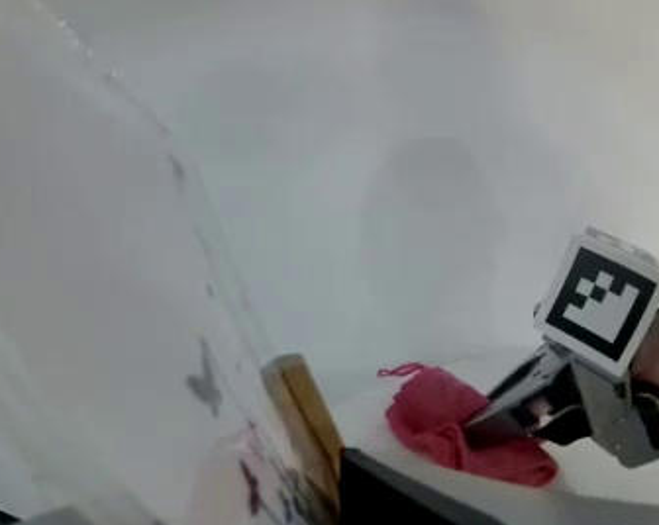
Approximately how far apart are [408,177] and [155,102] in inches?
14.61

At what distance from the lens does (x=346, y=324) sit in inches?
16.67

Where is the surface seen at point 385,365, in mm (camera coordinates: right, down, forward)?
(88, 158, 434)

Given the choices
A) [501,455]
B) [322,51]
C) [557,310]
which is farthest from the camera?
[322,51]

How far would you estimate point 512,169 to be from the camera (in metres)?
0.415

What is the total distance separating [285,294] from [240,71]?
32.0cm

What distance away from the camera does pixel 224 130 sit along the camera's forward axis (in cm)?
38.1

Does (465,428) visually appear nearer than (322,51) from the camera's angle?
Yes

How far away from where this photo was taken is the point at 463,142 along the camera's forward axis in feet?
1.331

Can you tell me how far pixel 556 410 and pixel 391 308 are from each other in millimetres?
267

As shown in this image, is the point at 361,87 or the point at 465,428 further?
the point at 361,87

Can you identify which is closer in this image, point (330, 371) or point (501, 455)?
point (501, 455)

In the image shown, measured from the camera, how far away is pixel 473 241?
42.4 cm

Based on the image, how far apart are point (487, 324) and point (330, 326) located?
0.833ft

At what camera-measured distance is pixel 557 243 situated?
432mm

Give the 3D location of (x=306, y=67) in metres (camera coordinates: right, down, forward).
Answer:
(-0.028, -0.269, 0.378)

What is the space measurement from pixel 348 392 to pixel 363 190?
0.306 m

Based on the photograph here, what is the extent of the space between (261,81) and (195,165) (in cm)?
14.6

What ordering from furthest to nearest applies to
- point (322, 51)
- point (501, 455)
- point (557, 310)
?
point (322, 51), point (501, 455), point (557, 310)

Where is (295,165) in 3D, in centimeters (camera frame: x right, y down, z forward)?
(-4.5, -13.1, 39.3)

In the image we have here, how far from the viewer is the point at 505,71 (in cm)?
39.4

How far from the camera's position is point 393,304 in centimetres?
42.5

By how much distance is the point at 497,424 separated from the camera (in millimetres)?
198
